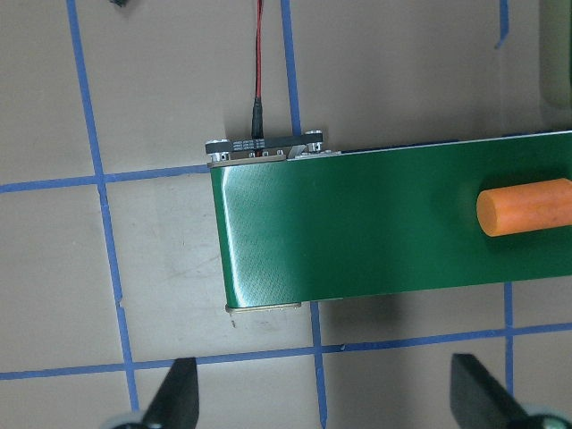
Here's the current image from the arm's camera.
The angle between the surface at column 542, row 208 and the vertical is 83°.
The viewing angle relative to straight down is 8°.
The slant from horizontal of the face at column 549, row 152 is 1°.
